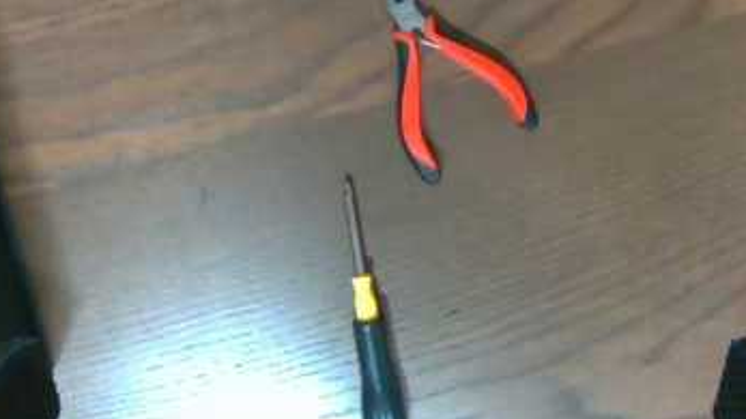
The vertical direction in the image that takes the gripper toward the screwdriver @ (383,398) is down.
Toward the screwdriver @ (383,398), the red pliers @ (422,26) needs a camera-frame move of 2.0 cm left, 19.6 cm down and 0.4 cm forward.
